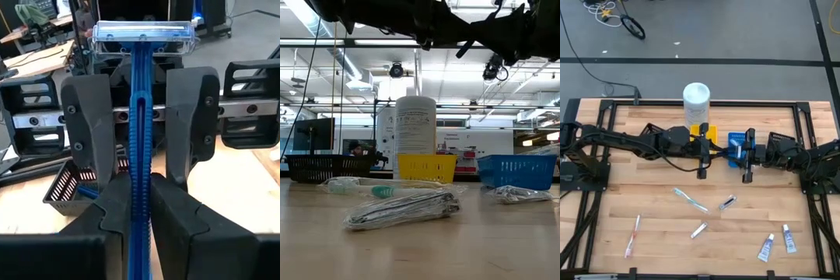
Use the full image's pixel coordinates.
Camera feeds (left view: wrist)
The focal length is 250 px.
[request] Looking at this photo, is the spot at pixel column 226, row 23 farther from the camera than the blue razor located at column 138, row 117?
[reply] yes
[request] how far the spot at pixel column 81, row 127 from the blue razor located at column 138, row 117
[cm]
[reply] 5.7 centimetres
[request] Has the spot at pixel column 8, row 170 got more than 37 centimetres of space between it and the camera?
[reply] yes
